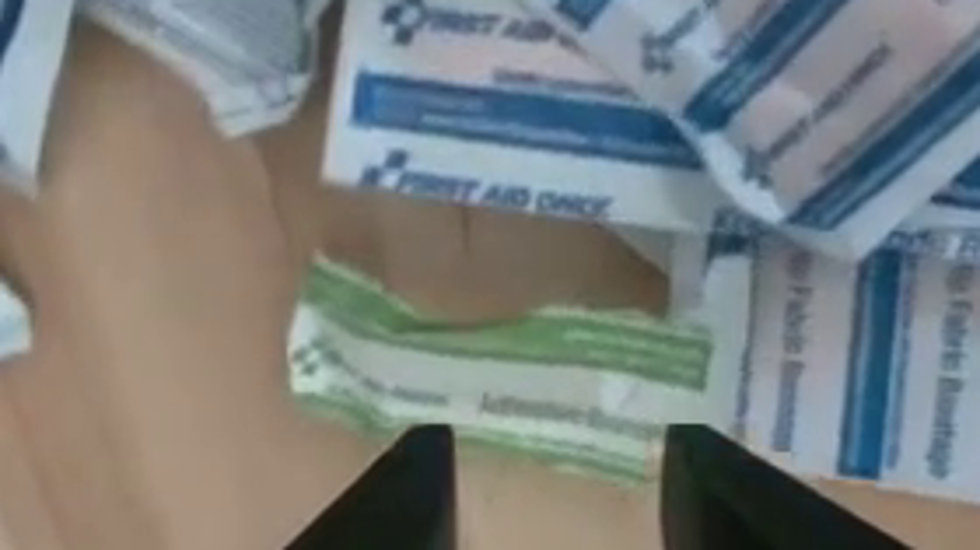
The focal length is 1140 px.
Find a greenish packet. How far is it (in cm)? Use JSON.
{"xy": [491, 362], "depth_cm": 13.4}
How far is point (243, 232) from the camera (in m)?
0.146
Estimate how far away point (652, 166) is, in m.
0.120
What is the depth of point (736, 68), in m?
0.114
